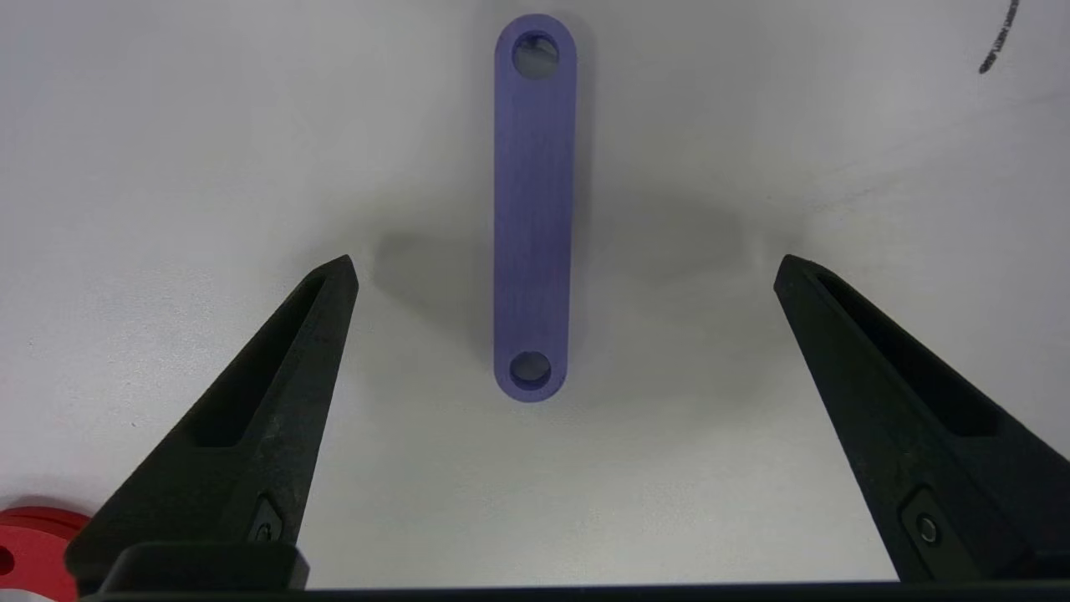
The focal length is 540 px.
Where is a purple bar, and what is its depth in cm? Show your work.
Pixel: (536, 210)
Edges: (494, 208), (574, 208)
Size in the image = 574 - 494 = 80 px
Actual size: about 1.8 cm
Depth = focal length * actual size / size in the image = 540 * 1.8 / 80 = 12.2 cm
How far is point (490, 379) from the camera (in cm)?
14.0
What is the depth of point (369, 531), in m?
0.15
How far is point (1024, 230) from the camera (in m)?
0.13
